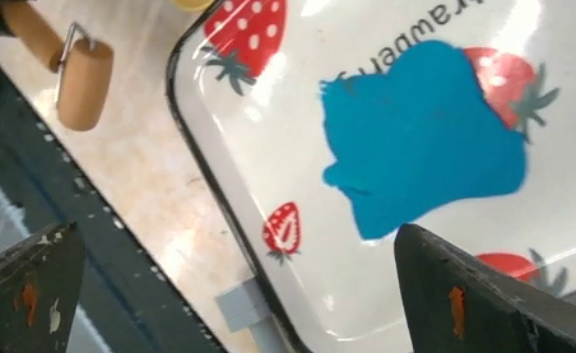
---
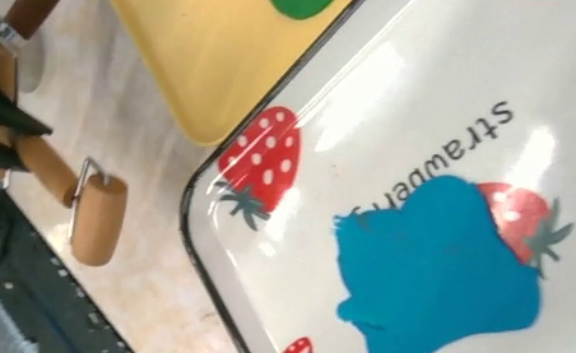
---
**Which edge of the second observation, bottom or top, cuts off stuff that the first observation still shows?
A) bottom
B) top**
A)

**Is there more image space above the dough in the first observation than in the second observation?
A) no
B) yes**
A)

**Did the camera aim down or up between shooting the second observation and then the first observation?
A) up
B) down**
B)

